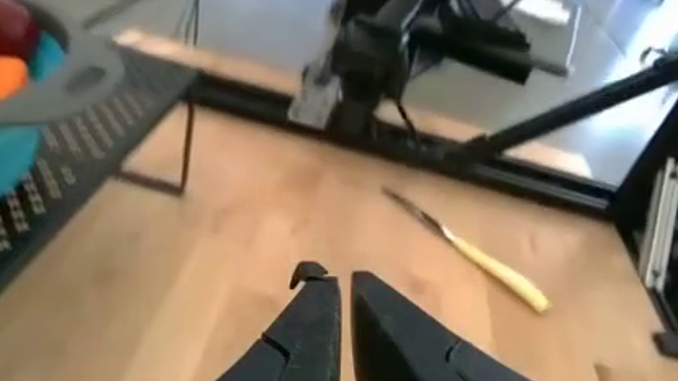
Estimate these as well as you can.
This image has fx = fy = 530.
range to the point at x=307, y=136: 687mm
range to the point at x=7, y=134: 233mm
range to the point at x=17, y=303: 380mm
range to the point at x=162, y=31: 2940mm
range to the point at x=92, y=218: 473mm
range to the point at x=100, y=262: 435mm
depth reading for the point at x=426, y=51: 993mm
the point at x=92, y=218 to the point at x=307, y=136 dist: 299mm
